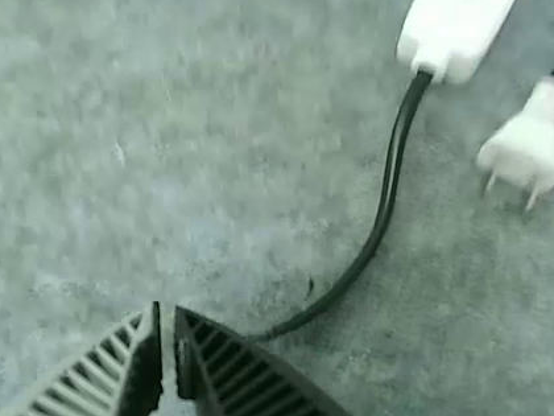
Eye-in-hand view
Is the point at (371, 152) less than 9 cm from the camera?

No.

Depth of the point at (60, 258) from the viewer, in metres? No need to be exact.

0.19 m.

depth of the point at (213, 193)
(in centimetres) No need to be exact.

Depth: 20 cm.

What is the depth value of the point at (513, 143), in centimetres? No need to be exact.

Close to 19 cm.

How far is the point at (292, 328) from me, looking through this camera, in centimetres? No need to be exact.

Around 17 cm.

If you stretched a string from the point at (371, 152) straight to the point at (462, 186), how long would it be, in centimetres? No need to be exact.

About 3 cm.

